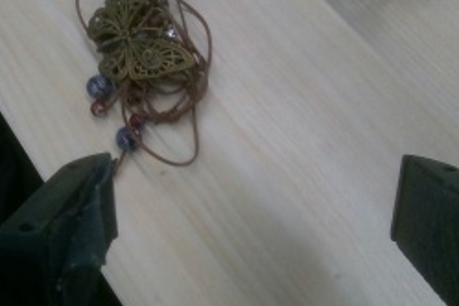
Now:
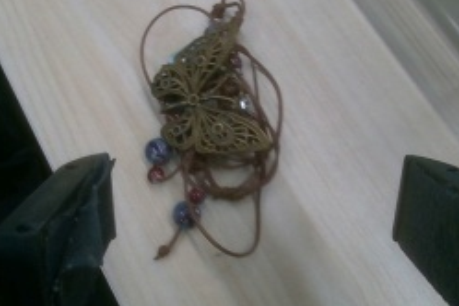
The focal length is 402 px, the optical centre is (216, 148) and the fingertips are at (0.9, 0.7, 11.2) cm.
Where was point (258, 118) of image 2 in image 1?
[185, 45]
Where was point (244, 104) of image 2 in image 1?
[171, 34]
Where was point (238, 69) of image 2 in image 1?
[164, 5]
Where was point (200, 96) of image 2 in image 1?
[130, 31]
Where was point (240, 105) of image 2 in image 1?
[167, 34]
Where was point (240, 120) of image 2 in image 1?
[166, 45]
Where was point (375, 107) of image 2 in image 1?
[296, 30]
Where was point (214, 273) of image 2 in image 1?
[160, 190]
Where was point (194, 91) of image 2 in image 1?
[125, 27]
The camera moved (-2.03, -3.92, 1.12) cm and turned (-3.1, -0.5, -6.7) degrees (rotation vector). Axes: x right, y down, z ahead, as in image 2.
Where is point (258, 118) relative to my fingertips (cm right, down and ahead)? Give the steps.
Match in image 1: (185, 45)
Lens distortion: small
With the camera's turn undone = (185, 45) rotated by (3.1, 0.5, 6.7) degrees = (202, 19)
Parallax in y = 19 - 118 = -99 px
Pixels from centre = 19 - 148 = -129 px
Depth = (focal length * move down - pixels from centre * move ahead) / parallax = (402 * (-3.92) - (-129) * 1.12) / (-99) = (-1575.84 - (-144.48)) / (-99) = -1431.36 / (-99) = 14.5 cm
Right of the camera = (x - centre x) * depth / focal length = (258 - 216) * 14.5 / 402 = 1.5 cm
Down from the camera = (y - centre y) * depth / focal length = (118 - 148) * 14.5 / 402 = -1.1 cm
From the fingertips = (right, down, depth) - fingertips = (1.5, -1.1, 14.5) - (0.9, 0.7, 11.2) = (0.6, -1.8, 3.3) cm
Between the fingers? no
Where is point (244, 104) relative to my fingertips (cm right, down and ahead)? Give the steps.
Match in image 1: (171, 34)
Lens distortion: small
With the camera's turn undone = (171, 34) rotated by (3.1, 0.5, 6.7) degrees = (189, 6)
Parallax in y = 6 - 104 = -98 px
Pixels from centre = 6 - 148 = -142 px
Depth = (focal length * move down - pixels from centre * move ahead) / parallax = (402 * (-3.92) - (-142) * 1.12) / (-98) = (-1575.84 - (-159.04)) / (-98) = -1416.8 / (-98) = 14.5 cm
Right of the camera = (x - centre x) * depth / focal length = (244 - 216) * 14.5 / 402 = 1.0 cm
Down from the camera = (y - centre y) * depth / focal length = (104 - 148) * 14.5 / 402 = -1.6 cm
From the fingertips = (right, down, depth) - fingertips = (1.0, -1.6, 14.5) - (0.9, 0.7, 11.2) = (0.1, -2.3, 3.3) cm
Between the fingers? no
